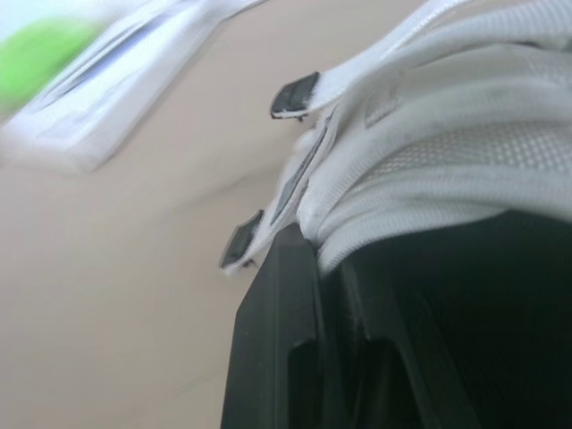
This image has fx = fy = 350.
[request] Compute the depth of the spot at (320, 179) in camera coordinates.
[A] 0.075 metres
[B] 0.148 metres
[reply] A
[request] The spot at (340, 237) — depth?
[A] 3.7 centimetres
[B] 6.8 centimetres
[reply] B
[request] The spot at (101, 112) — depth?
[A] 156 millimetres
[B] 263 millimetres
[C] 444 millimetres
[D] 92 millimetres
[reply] B
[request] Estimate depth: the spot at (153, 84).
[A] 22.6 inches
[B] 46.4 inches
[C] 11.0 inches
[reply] C
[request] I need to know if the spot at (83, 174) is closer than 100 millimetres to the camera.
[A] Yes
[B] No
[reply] B
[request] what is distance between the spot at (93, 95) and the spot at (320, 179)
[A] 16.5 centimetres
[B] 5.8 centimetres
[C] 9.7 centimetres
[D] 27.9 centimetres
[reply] D
